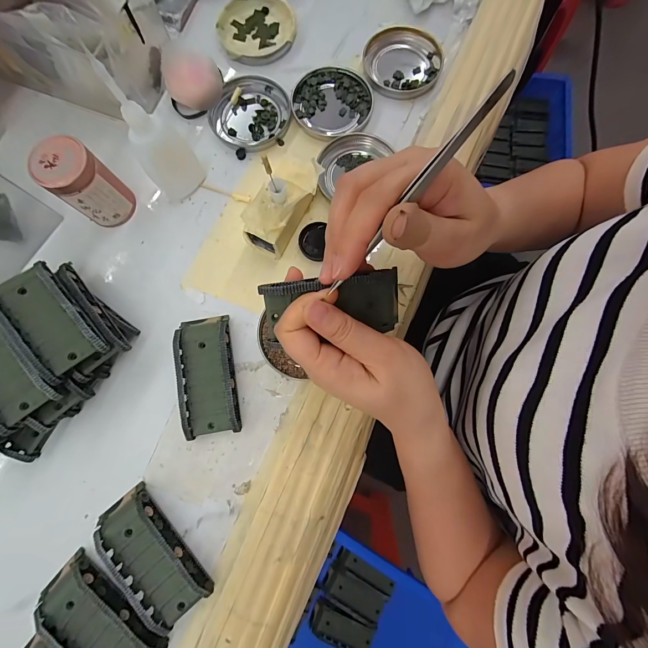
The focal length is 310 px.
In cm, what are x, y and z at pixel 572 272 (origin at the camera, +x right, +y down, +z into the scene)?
(17.4, -3.6, 21.9)

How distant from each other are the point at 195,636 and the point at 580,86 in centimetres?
197.2

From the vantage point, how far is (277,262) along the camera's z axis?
0.943ft

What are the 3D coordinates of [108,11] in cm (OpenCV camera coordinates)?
(-21.3, -31.0, 31.1)

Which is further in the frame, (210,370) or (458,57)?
(458,57)

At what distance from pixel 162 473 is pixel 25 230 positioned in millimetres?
258

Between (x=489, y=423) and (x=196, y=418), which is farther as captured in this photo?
(x=196, y=418)

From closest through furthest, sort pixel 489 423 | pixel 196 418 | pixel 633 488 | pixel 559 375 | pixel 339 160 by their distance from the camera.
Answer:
pixel 633 488 < pixel 559 375 < pixel 489 423 < pixel 196 418 < pixel 339 160

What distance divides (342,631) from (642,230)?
2.037 ft

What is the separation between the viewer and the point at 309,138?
31.1 cm

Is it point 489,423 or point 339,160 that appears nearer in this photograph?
point 489,423

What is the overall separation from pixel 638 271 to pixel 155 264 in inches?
14.19

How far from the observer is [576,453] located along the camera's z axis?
6.61 inches

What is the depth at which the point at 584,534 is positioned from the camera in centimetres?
15.5

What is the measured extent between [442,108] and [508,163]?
0.721 metres

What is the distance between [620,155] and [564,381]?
253mm

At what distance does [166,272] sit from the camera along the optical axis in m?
0.290

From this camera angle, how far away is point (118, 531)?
240mm

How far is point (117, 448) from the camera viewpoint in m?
0.264

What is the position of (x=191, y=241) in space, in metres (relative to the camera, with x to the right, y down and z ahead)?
(-0.124, -0.077, 0.294)

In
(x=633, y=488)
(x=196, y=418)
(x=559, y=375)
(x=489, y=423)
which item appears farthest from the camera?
(x=196, y=418)

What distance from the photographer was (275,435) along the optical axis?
0.855 feet

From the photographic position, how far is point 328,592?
19.38 inches
